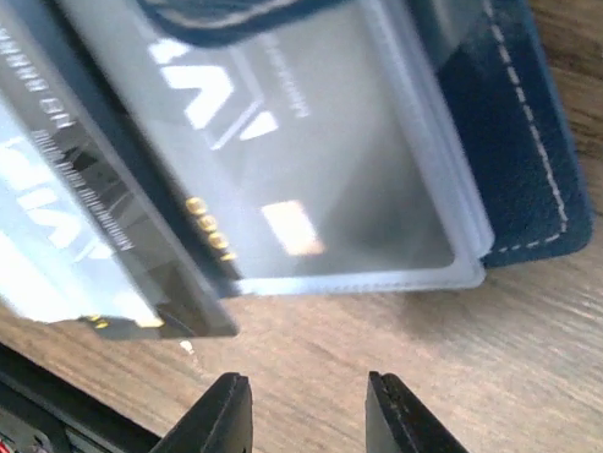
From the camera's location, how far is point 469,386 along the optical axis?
4.12 inches

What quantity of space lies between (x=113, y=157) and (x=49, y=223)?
2.8 centimetres

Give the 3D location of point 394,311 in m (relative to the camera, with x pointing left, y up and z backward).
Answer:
(-0.020, -0.018, -0.101)

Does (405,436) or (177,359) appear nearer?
(405,436)

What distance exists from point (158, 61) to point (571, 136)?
2.37 inches

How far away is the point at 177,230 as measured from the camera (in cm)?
9.1

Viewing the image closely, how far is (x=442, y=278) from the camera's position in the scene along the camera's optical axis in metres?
0.073

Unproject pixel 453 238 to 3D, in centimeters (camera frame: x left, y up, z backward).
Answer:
(-2.2, -0.2, -6.8)

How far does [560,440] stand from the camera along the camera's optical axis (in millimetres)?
103

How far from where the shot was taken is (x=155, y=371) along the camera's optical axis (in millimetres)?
170

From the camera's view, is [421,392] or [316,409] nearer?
[421,392]

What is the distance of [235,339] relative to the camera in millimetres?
134

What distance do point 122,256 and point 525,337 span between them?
8.3 cm

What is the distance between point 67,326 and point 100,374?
27 millimetres

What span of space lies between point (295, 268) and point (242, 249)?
10 millimetres

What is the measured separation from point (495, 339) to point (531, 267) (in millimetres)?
20

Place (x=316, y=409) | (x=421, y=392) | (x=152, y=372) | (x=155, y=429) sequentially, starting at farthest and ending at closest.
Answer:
(x=155, y=429) > (x=152, y=372) > (x=316, y=409) > (x=421, y=392)

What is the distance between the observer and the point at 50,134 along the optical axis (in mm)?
90

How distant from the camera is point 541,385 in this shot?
0.313ft

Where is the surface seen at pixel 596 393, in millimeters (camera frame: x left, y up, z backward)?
(-57, -32, -91)

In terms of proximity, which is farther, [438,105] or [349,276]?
[349,276]

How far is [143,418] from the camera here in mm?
202

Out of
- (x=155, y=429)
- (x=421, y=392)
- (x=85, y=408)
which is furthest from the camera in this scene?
(x=85, y=408)
